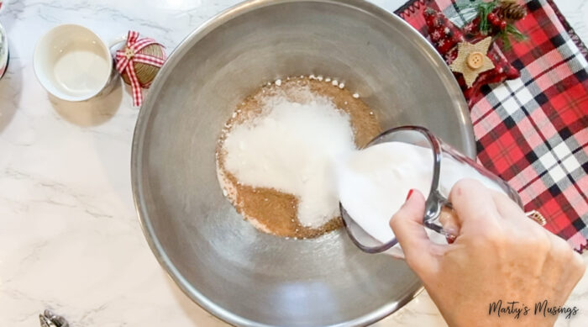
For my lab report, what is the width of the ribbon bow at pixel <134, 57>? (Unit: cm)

4.5cm

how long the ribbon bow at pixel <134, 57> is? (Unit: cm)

6.9cm

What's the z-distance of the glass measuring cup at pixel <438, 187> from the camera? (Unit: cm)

61.5cm

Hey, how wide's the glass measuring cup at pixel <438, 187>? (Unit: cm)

11.6cm

